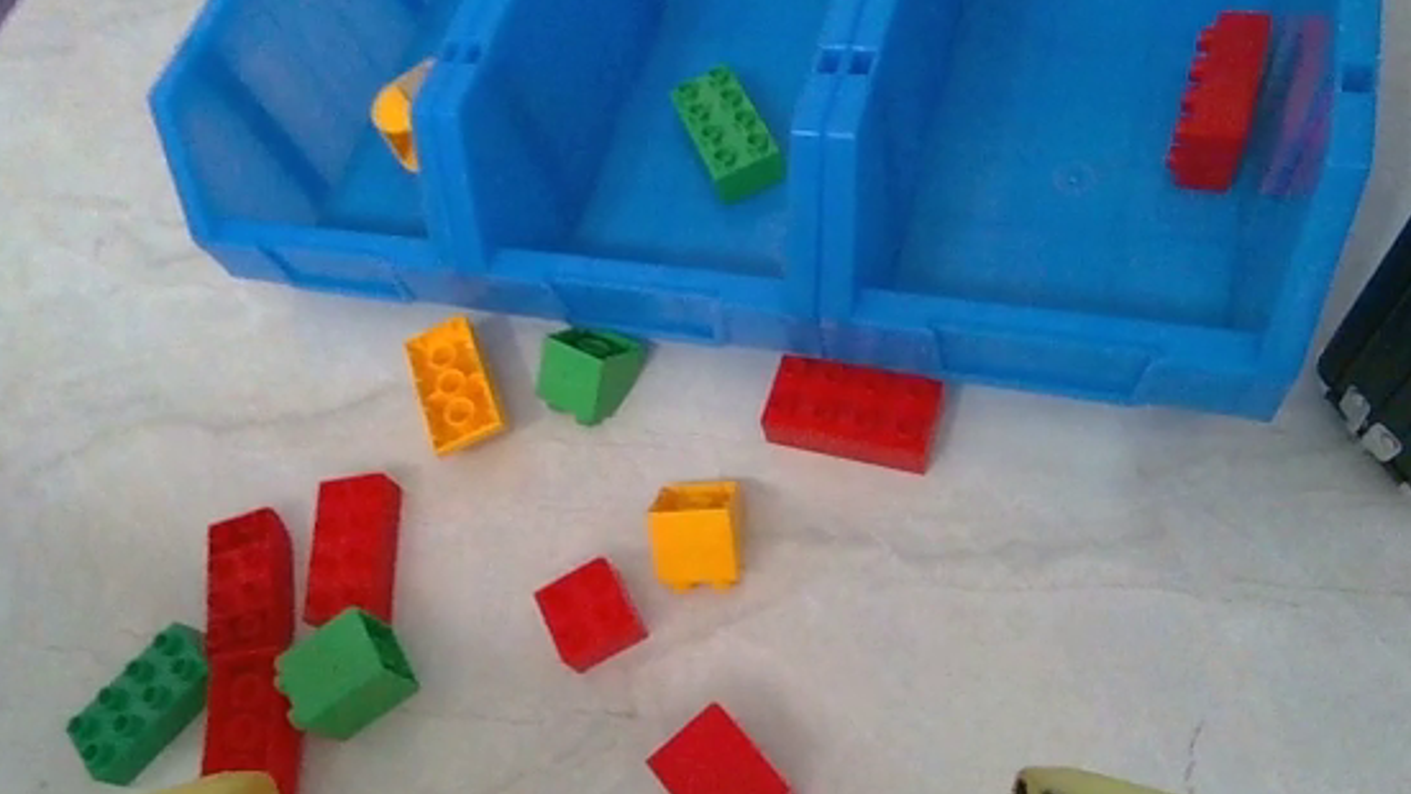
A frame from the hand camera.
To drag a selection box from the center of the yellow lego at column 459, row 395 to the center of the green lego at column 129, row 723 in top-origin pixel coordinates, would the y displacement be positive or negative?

positive

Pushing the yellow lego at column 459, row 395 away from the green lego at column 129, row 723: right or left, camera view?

right

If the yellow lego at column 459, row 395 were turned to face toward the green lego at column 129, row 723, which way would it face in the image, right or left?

left

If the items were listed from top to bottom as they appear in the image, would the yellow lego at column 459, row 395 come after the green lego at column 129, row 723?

no

